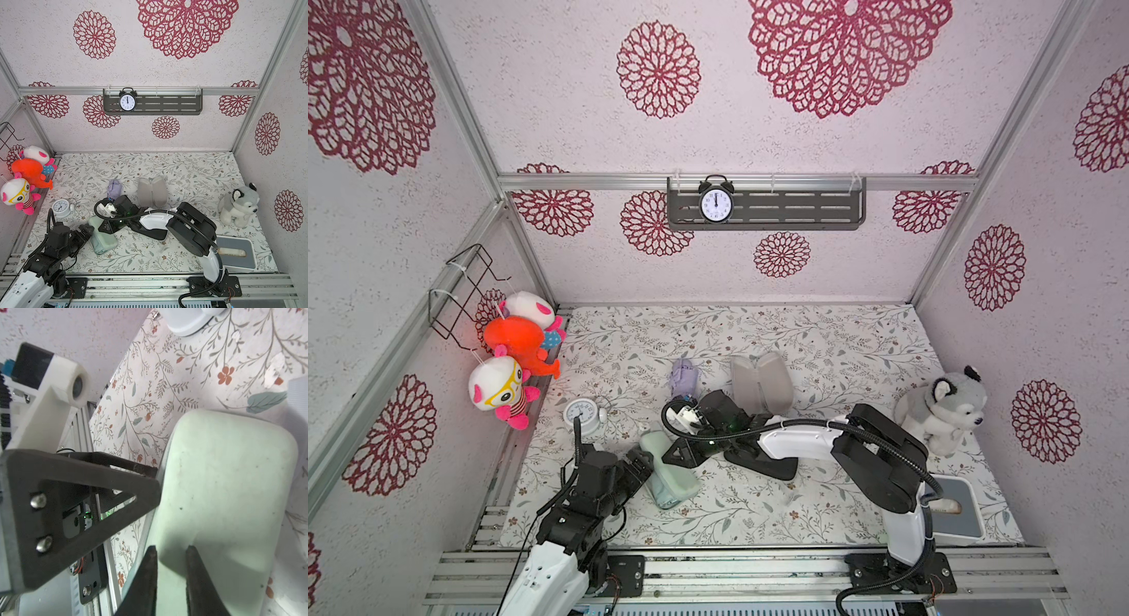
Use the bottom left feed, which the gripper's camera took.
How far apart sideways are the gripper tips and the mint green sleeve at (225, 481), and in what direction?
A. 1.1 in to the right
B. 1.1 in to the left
A
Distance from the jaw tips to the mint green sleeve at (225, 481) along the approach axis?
0.5 in
